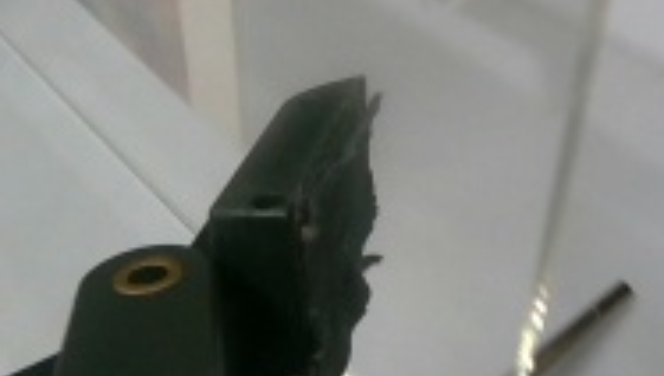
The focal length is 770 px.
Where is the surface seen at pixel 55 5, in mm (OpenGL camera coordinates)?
(-114, 78, -341)

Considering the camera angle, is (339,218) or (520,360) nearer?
(339,218)

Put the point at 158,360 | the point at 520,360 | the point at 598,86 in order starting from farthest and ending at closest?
1. the point at 598,86
2. the point at 520,360
3. the point at 158,360

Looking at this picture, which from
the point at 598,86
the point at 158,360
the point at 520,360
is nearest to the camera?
the point at 158,360

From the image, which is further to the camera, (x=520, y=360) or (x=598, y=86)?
(x=598, y=86)

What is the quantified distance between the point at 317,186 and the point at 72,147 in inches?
8.59

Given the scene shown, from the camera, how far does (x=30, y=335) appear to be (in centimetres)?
23.2

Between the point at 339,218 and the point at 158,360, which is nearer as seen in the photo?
the point at 158,360

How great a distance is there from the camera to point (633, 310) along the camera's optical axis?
0.658 ft

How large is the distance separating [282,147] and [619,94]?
19.8cm

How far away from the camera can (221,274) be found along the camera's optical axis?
0.252ft

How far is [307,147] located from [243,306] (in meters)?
0.018

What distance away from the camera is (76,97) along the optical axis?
0.974ft

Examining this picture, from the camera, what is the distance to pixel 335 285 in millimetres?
86

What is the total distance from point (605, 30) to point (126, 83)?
17.9 cm

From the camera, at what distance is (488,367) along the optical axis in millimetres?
199

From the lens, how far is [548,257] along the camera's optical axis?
0.675ft

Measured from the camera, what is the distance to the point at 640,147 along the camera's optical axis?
23.6cm

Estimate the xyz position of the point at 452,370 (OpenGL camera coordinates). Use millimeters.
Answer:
(31, -46, -200)

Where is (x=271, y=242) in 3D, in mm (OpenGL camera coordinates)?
(-5, -5, -75)

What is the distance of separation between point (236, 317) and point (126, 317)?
0.013 meters

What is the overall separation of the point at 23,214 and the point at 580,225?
173 millimetres

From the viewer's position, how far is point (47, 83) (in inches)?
12.07
